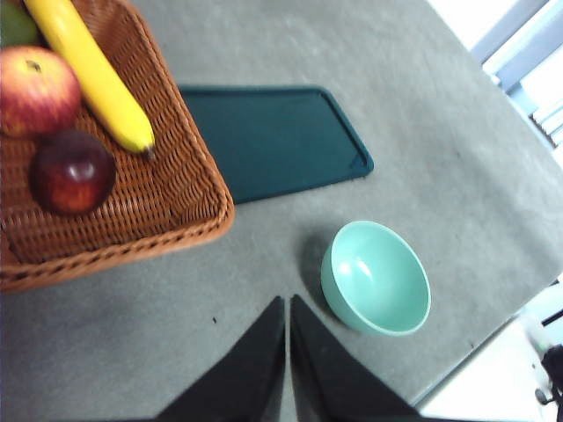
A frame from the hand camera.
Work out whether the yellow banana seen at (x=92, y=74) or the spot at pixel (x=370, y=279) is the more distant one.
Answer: The spot at pixel (x=370, y=279).
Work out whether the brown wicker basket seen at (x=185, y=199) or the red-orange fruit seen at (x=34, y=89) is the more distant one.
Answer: The brown wicker basket.
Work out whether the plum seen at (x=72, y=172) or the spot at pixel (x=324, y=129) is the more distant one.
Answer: The spot at pixel (x=324, y=129).
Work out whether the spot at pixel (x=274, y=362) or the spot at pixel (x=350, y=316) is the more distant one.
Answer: The spot at pixel (x=350, y=316).
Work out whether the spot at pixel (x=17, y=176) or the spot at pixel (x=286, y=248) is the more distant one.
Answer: The spot at pixel (x=286, y=248).
